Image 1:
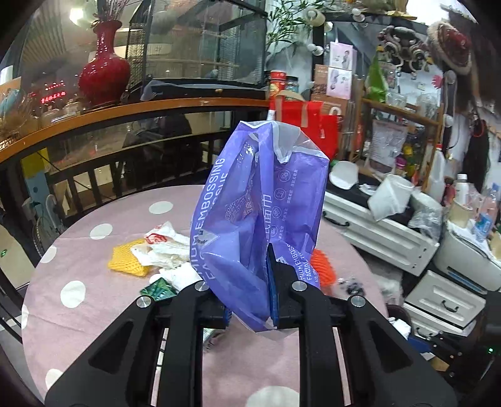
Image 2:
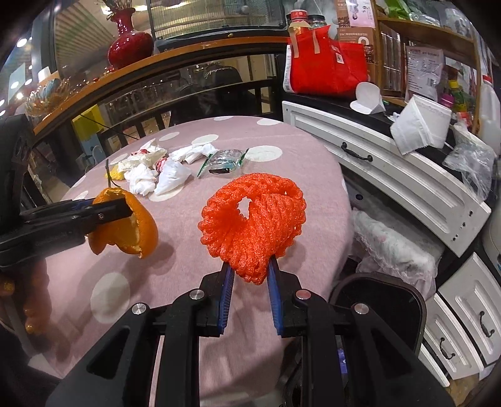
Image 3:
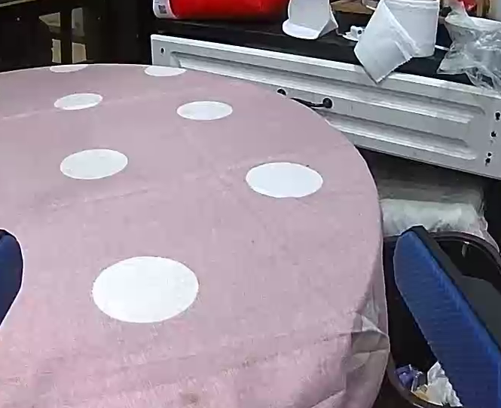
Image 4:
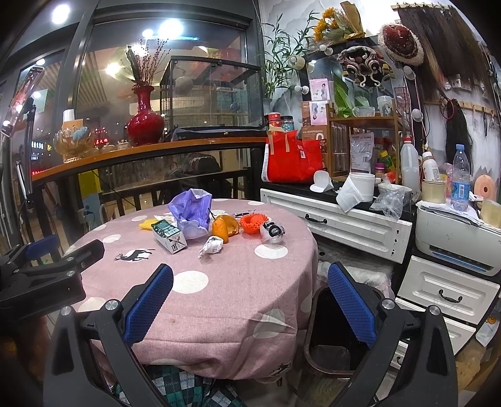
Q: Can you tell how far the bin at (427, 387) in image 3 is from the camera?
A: About 64 centimeters.
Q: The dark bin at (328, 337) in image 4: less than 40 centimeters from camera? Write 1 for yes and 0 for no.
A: 0
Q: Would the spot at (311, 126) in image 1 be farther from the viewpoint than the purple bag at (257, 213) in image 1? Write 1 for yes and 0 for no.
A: 1
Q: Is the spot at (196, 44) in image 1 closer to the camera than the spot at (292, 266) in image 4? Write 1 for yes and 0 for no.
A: 0
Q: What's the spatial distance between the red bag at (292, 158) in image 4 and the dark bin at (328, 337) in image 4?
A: About 80 centimeters.
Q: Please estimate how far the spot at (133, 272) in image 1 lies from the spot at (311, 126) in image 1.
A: About 70 centimeters.
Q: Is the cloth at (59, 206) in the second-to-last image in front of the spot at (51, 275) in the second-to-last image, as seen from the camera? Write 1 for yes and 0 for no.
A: 0
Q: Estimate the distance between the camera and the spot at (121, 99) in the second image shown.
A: About 96 centimeters.
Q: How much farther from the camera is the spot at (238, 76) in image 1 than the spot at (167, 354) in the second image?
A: 81 centimeters.
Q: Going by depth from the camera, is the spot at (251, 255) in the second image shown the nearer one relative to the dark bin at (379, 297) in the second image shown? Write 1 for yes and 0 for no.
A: 1
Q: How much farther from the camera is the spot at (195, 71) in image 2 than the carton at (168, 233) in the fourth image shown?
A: 89 centimeters.
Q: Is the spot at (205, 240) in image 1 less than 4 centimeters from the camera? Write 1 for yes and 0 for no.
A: 0
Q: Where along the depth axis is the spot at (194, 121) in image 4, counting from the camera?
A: About 98 centimeters.
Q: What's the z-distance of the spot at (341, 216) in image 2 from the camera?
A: About 21 centimeters.
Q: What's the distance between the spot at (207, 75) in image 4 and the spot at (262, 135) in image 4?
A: About 53 centimeters.
